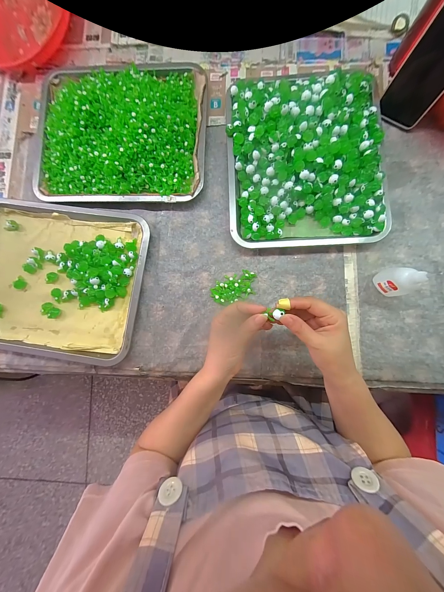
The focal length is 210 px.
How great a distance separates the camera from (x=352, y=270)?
363mm

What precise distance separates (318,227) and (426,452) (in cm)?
75.6

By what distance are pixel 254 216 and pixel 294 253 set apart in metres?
0.096

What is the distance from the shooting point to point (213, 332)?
0.293m

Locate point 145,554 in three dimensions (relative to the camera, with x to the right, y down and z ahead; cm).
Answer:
(-6.0, 20.2, 16.6)

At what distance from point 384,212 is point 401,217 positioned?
0.183 ft

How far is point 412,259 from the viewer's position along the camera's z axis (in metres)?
0.358

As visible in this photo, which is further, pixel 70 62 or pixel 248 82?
pixel 70 62

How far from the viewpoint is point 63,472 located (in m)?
1.071

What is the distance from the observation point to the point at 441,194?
0.359 metres

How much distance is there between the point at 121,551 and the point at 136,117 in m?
0.520

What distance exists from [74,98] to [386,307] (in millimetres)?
634

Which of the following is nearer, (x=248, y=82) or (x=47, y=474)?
(x=248, y=82)

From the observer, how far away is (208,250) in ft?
1.251

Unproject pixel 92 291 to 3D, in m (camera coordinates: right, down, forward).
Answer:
(-0.220, -0.008, 0.361)

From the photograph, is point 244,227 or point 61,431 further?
point 61,431

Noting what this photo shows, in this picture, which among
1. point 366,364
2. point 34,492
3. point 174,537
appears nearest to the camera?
point 174,537

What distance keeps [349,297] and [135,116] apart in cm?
45.9

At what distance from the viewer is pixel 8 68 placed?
16.28 inches

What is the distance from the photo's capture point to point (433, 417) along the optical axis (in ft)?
1.976

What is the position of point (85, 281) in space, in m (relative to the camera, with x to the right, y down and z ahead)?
(-0.232, -0.024, 0.362)

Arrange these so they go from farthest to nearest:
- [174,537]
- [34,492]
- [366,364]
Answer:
[34,492] → [366,364] → [174,537]

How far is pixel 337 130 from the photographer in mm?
330
